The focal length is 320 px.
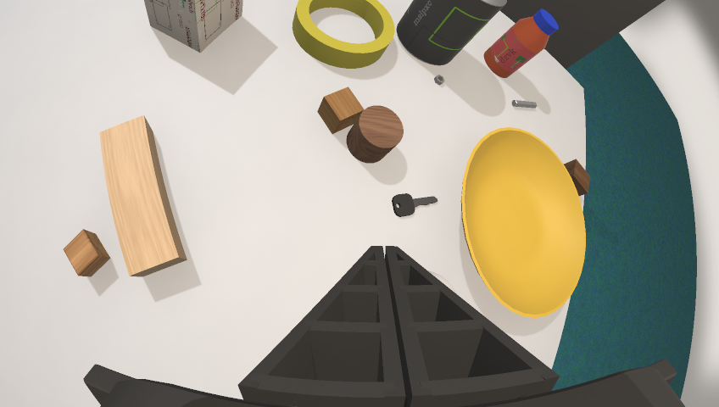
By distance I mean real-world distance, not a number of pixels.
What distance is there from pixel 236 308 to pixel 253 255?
40mm

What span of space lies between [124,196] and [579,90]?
0.64 m

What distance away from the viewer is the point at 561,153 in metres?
0.37

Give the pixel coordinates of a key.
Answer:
[409, 203]

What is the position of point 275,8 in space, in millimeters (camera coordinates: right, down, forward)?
(-86, -200, 274)

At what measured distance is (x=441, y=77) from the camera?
31.4cm

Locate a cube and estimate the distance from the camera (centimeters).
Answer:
[340, 109], 23.9 centimeters

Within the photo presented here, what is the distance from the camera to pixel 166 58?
22.5 centimetres

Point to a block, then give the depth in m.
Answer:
(139, 198), 0.172 m

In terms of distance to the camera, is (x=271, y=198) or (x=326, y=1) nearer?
(x=271, y=198)

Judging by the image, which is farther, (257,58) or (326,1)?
(326,1)

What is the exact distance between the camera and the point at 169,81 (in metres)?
0.22

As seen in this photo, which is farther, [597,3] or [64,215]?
[597,3]

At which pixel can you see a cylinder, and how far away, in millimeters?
(375, 134), 234 millimeters

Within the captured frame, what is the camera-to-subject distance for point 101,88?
0.20m

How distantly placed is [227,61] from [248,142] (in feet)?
0.28

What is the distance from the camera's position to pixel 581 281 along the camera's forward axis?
1.33 m

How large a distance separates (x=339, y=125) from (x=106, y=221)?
0.20 m

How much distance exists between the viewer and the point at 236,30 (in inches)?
9.98

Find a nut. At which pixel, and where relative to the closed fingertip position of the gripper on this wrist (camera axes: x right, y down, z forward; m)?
[439,80], offset (0.077, -0.154, 0.199)

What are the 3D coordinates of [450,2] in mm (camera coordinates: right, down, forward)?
(81, -178, 235)

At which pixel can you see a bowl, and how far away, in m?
(522,222), 0.304 m

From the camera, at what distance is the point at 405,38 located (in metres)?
0.30
